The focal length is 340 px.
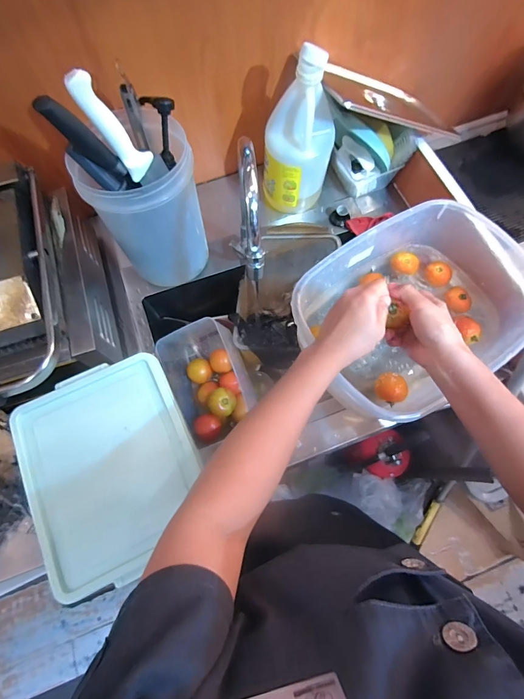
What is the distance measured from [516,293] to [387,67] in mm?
494

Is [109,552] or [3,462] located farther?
[3,462]

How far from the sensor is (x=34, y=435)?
421 mm

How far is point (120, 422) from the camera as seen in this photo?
1.408ft

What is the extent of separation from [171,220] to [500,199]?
717 millimetres

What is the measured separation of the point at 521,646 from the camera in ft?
0.638

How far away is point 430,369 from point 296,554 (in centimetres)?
24.9

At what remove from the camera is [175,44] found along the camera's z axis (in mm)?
492

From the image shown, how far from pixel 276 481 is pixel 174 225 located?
0.396 metres

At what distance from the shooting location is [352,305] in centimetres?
38.4

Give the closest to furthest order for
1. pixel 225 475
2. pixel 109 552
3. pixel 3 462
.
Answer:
1. pixel 225 475
2. pixel 109 552
3. pixel 3 462

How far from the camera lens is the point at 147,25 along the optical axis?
18.12 inches

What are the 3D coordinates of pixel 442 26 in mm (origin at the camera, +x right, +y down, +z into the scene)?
(331, -593, 623)

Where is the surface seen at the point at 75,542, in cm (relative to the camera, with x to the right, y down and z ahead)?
(-21.7, 22.4, 39.5)

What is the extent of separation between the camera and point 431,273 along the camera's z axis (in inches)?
23.48

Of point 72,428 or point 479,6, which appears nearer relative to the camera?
point 72,428

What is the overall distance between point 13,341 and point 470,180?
0.944m

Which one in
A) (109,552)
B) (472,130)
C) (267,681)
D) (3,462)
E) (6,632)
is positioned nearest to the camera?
(267,681)

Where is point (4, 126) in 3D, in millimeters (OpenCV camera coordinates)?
(-386, -335, 508)

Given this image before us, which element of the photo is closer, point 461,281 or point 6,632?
point 461,281

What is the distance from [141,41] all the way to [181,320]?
1.479 ft

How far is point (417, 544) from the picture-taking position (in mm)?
1111

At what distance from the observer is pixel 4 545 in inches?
19.87
